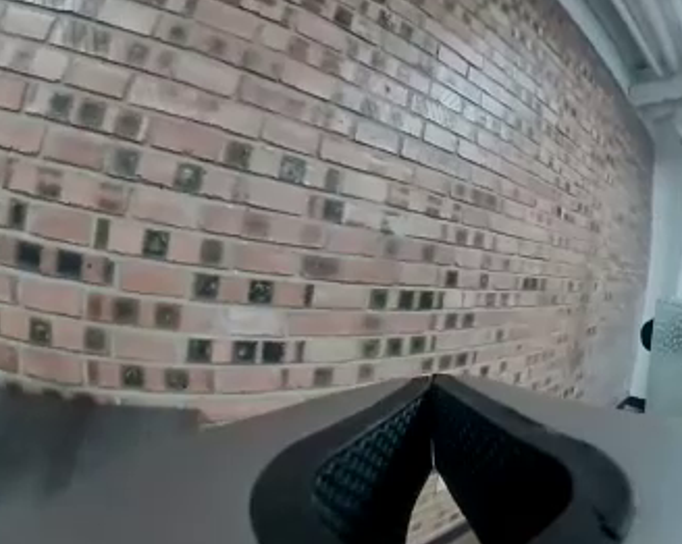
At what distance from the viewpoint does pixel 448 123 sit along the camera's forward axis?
2.397 ft

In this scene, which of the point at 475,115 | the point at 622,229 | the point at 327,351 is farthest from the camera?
the point at 622,229

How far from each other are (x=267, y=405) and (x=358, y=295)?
0.300m

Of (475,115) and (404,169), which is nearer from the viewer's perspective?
(404,169)

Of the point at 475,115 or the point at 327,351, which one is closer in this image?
the point at 327,351

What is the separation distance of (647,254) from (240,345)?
2841 millimetres

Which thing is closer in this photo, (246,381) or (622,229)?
(246,381)

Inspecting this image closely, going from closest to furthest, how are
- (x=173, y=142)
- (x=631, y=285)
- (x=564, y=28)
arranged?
(x=173, y=142) → (x=564, y=28) → (x=631, y=285)

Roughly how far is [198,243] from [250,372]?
263mm

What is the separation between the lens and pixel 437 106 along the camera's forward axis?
0.708m

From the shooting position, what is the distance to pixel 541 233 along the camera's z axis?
98.4 centimetres

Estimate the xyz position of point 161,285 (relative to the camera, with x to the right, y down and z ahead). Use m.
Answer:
(-0.313, 0.030, 0.550)

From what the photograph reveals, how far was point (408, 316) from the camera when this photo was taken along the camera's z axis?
77.6 centimetres

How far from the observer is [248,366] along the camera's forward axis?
25.01 inches

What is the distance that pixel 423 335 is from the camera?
31.71 inches

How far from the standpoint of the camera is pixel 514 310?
971 millimetres

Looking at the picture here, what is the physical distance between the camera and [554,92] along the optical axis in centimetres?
91.4

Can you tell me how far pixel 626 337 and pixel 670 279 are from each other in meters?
0.685

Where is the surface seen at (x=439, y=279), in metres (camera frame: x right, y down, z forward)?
(0.254, 0.024, 0.800)

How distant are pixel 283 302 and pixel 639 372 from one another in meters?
2.892

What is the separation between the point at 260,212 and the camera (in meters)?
0.596

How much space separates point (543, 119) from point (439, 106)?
1.794ft

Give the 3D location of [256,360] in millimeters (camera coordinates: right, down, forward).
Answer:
(-167, 173, 641)
